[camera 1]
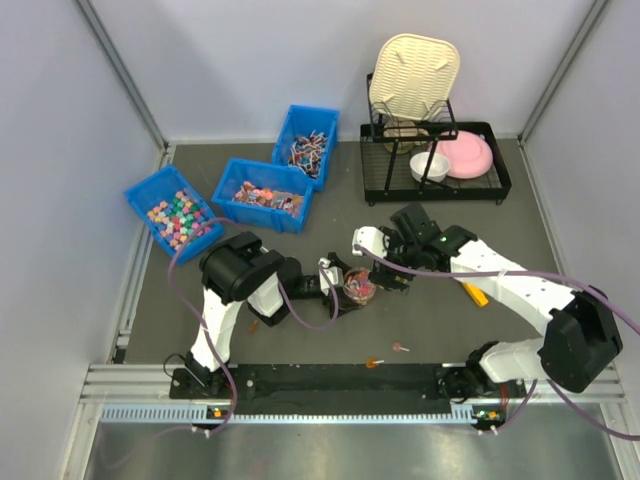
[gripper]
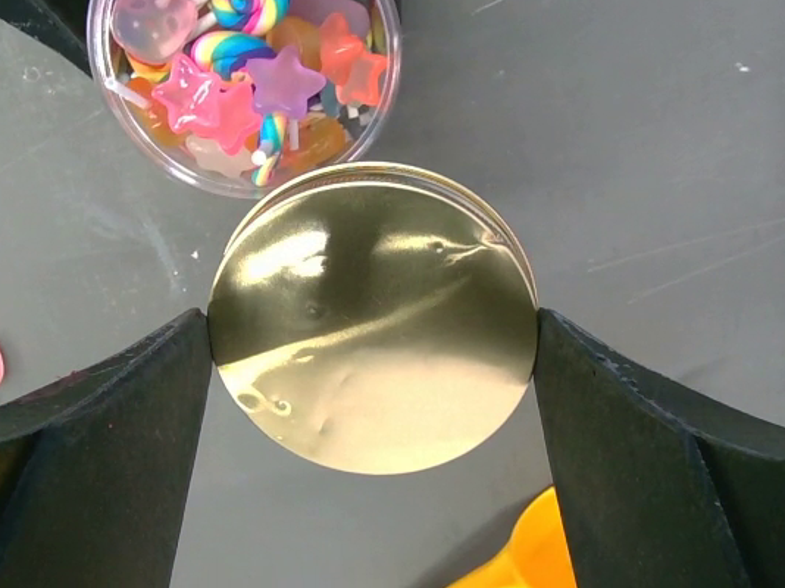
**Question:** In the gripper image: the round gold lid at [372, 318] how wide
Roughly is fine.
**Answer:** 80 mm

